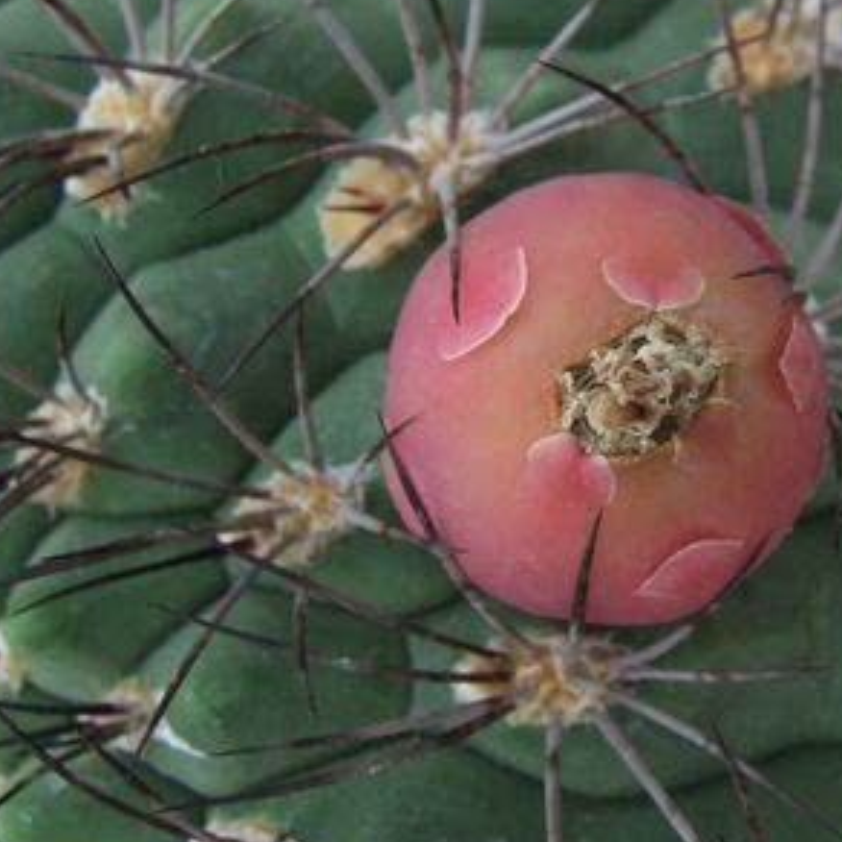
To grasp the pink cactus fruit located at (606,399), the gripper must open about 2.2 cm.
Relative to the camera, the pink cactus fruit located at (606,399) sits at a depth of 11.0 cm.
